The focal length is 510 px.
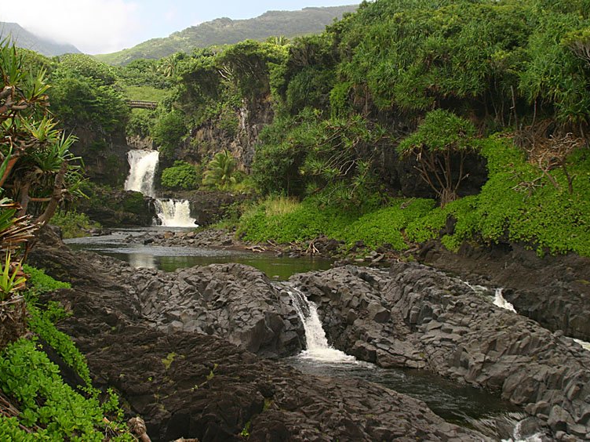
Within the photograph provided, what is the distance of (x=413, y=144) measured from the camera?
77.7 feet

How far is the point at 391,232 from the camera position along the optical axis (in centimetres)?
2446

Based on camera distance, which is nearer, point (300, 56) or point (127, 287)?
point (127, 287)

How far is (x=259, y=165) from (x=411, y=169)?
938cm

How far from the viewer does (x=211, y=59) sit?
46.4 meters

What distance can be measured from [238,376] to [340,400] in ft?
5.11

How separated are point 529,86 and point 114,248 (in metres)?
20.9

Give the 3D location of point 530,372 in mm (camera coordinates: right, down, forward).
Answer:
(4469, 2879, 9702)

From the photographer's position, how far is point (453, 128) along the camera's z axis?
23.4 meters

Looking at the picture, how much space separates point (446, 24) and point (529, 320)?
18896 millimetres

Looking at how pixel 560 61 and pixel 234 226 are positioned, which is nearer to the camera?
pixel 560 61

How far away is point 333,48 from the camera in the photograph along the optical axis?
33.2 metres

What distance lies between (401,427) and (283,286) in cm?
839

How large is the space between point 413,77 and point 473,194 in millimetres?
6420

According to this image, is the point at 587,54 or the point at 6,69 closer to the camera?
the point at 6,69

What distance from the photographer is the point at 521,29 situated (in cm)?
2424

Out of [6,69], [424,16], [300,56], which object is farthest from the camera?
[300,56]

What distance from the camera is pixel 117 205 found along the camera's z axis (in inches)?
1513

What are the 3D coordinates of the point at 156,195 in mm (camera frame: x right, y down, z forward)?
(-12386, -2280, 45071)

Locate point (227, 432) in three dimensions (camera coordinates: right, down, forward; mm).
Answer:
(-832, 2621, 6266)

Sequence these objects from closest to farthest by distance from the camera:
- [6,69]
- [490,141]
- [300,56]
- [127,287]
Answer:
1. [6,69]
2. [127,287]
3. [490,141]
4. [300,56]

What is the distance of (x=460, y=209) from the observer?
22.1 m

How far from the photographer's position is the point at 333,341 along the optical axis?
13335mm
